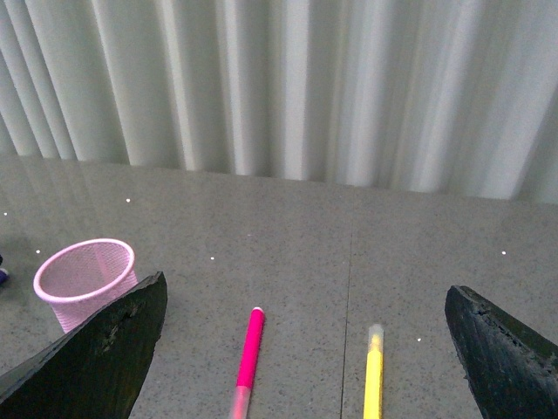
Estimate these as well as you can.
The image puts pixel (91,222) at a depth of 57.6 cm.
The segment joining pixel (91,222) and pixel (446,191) has a length of 65.1 cm.
From the look of it, pixel (70,374) is 6.4 cm from the camera.
